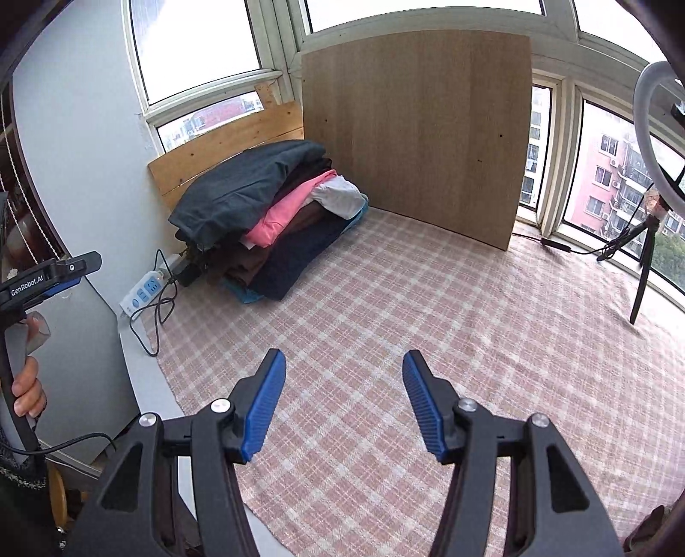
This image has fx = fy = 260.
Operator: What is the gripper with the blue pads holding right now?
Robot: The gripper is open and isn't holding anything.
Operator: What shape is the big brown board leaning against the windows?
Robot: Roughly rectangular
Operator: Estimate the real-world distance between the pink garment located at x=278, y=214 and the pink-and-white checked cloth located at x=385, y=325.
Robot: 25.0 cm
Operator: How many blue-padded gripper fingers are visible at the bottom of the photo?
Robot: Two fingers
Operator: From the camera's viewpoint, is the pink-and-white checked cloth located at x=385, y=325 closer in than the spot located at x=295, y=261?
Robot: yes
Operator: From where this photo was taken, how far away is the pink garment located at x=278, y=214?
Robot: 42.0 cm
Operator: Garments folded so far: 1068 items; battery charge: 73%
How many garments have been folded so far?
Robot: So far, 1068 items have been folded.
